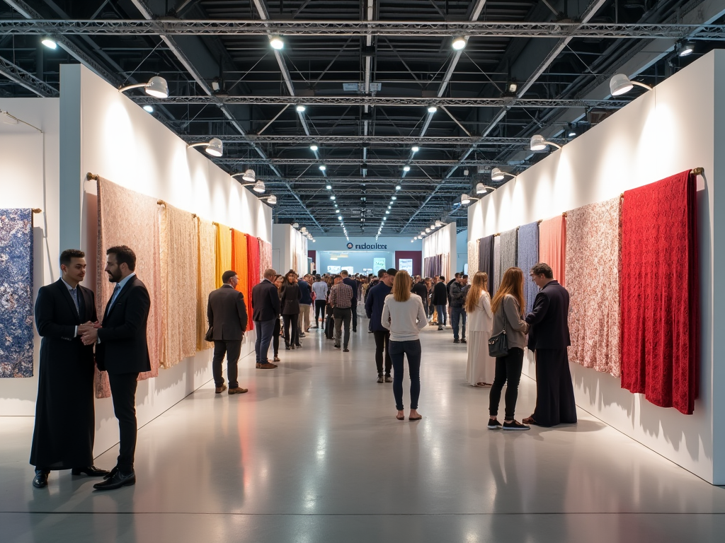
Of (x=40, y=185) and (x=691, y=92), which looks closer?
(x=691, y=92)

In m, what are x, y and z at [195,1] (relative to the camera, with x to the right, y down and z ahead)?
(-2.31, -3.74, 8.52)

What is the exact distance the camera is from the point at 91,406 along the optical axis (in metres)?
4.62

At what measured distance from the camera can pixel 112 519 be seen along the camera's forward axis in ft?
12.6

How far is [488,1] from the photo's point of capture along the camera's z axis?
938 centimetres

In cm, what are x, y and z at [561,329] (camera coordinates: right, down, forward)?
(200, 59, 618)

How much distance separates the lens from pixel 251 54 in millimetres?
11984

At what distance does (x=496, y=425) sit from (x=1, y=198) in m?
5.93

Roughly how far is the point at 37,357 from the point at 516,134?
13.1 m

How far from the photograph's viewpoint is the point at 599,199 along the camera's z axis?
6.96m

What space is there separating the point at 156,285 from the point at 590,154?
5.15 meters

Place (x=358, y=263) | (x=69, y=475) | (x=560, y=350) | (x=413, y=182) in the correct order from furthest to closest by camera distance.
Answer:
(x=358, y=263)
(x=413, y=182)
(x=560, y=350)
(x=69, y=475)

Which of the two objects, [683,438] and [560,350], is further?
[560,350]

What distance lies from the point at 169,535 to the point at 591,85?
1071cm

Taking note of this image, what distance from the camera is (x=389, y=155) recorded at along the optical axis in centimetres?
2011

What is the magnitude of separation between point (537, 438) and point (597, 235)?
233 cm

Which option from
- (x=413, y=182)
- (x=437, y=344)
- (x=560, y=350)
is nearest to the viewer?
(x=560, y=350)

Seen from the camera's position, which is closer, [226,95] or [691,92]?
[691,92]

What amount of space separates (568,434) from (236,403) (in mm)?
3823

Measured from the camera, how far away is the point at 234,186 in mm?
11211

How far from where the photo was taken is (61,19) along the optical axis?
27.6ft

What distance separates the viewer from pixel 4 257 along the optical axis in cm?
679

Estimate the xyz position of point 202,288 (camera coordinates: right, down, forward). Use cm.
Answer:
(-216, 23, 834)
